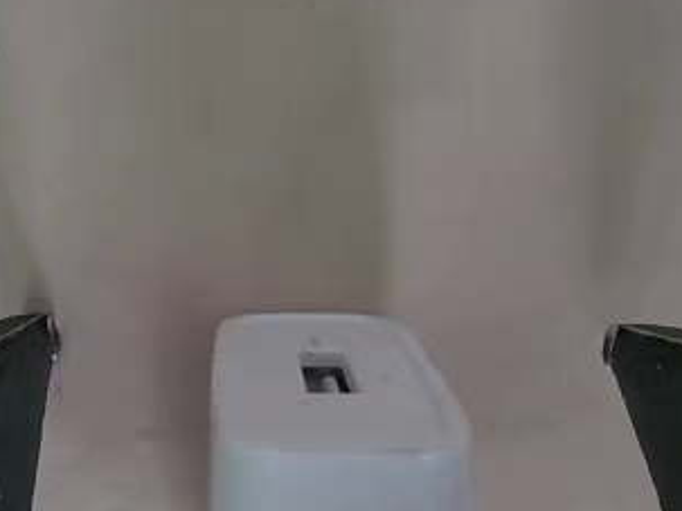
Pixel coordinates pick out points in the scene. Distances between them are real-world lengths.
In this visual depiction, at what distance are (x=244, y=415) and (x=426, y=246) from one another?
1.51 inches

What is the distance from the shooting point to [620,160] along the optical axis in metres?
0.11

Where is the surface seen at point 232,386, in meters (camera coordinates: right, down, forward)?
(-0.010, 0.012, 0.085)

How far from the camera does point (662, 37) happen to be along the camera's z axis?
10.8 cm

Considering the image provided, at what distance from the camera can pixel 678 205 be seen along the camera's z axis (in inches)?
4.44

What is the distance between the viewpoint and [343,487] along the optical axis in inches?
3.03

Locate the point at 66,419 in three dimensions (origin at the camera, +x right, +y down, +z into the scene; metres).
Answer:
(-0.034, 0.020, 0.106)

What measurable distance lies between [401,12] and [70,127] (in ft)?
0.13

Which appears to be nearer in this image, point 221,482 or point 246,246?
point 221,482

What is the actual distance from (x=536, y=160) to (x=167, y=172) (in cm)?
4.4

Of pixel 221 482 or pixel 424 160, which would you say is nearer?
pixel 221 482

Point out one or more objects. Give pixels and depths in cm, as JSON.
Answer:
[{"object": "white charger", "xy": [336, 507], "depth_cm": 7.7}]

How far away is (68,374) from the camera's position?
0.10 meters

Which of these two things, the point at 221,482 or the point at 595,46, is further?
the point at 595,46

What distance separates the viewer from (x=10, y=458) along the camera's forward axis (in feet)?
0.27

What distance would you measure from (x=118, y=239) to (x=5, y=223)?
0.51 inches

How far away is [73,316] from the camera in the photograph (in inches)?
4.07

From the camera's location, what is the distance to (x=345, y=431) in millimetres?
79
